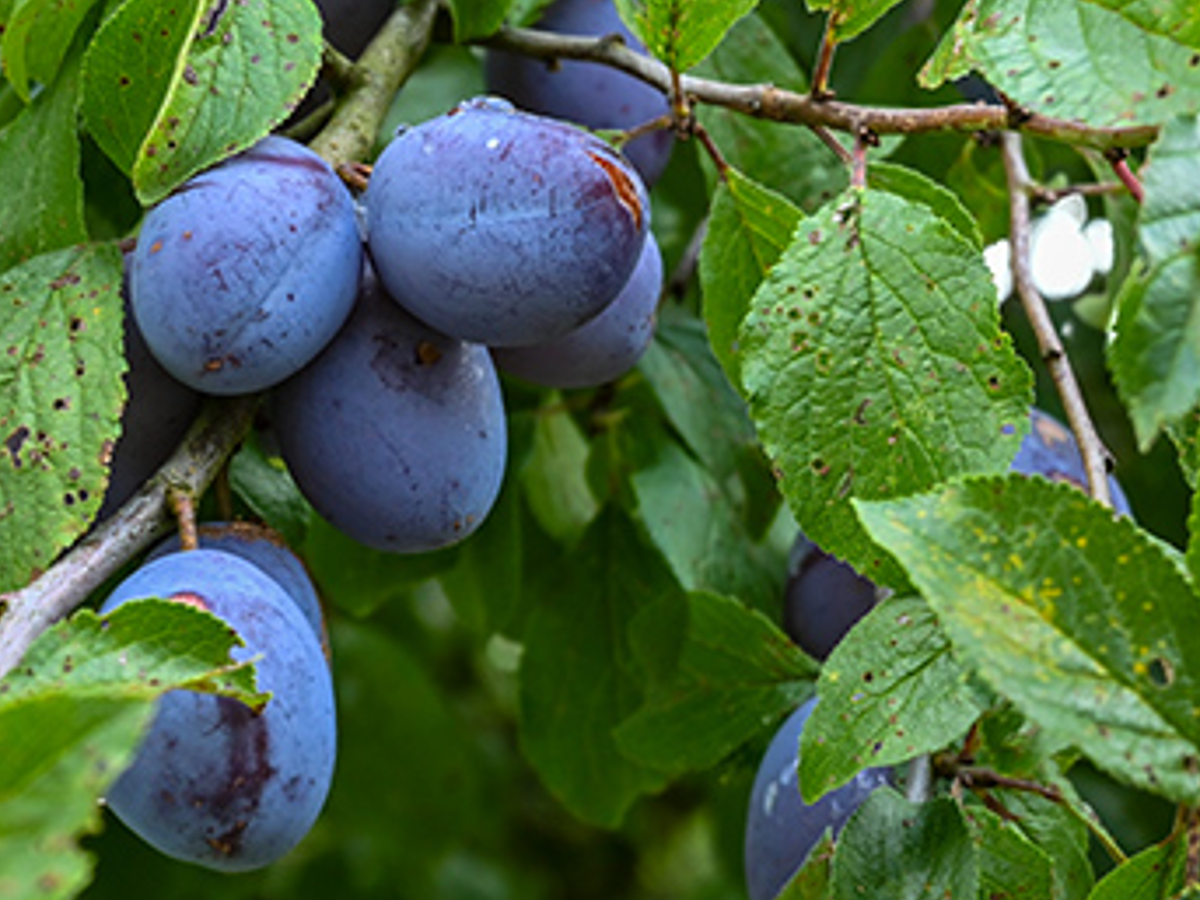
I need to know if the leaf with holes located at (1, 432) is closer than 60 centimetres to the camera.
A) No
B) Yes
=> B
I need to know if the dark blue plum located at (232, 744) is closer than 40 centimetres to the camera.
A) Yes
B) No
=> A
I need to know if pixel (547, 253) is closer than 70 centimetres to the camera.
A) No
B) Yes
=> B
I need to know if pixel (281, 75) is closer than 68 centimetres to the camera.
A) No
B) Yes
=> B
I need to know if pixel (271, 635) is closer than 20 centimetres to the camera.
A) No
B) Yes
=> A
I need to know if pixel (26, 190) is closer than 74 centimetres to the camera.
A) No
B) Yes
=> B
